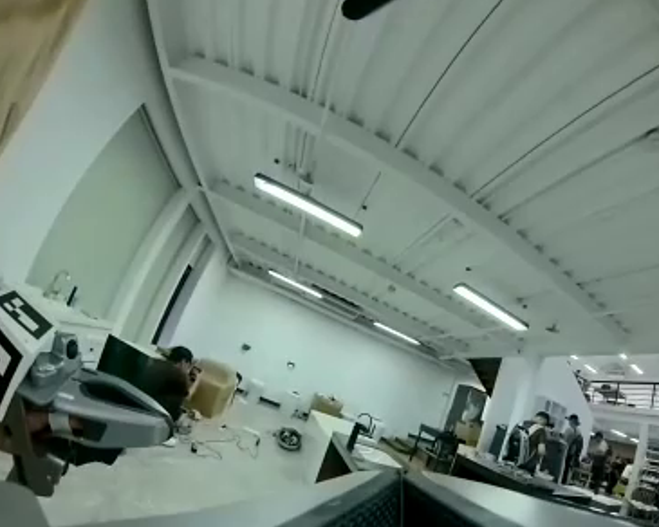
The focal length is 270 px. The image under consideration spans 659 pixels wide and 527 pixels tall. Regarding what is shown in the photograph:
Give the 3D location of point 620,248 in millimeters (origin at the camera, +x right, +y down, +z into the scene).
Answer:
(2350, -300, 1527)

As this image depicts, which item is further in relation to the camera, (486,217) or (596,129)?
(486,217)

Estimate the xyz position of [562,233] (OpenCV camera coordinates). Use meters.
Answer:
(1.929, -0.371, 1.851)

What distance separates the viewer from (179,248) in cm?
435.2

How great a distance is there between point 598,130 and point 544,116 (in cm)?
34.2

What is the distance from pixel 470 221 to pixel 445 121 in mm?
838

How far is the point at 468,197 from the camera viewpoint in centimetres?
219.4

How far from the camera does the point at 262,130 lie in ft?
8.955

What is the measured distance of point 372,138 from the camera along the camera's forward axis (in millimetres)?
2193

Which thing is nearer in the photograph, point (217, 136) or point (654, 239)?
point (654, 239)

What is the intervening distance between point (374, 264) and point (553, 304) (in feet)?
7.962

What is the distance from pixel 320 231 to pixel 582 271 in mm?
3183

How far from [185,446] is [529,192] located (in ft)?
12.716

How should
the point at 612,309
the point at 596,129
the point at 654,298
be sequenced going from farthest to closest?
1. the point at 612,309
2. the point at 654,298
3. the point at 596,129

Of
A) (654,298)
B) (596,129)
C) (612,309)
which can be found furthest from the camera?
(612,309)

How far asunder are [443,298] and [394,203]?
1926 mm

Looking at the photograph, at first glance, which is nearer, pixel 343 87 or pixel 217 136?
pixel 343 87

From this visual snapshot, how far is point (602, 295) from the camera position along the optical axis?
200.6 centimetres

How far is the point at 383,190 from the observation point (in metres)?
2.663

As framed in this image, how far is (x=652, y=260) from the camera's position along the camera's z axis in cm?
134.9

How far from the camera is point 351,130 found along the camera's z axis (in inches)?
86.07

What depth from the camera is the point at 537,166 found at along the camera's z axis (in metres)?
1.588

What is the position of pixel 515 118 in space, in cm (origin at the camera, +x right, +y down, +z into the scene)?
(107.1, -98.5, 144.0)
